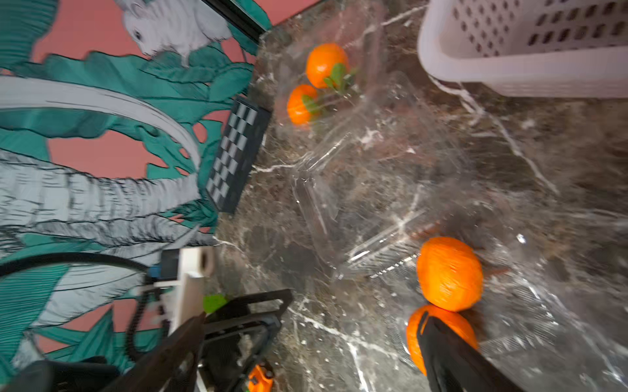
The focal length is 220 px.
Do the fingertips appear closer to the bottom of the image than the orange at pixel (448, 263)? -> Yes.
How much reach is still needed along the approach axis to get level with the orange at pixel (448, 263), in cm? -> 7.7 centimeters more.
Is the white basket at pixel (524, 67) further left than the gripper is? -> No.
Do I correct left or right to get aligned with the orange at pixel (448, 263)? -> Going by the photo, right.
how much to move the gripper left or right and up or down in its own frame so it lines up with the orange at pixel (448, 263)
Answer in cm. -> It's 11.0 centimeters to the right and 3.4 centimeters down in the gripper's frame.
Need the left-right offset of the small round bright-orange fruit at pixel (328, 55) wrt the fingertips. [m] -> It comes to 0.021 meters to the right.
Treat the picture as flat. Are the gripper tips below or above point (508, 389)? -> In the picture, the gripper tips are above point (508, 389).
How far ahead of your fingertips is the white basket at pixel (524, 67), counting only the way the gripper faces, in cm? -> About 7.8 centimeters, forward only.
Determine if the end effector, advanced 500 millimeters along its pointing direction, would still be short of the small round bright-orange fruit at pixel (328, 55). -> No.
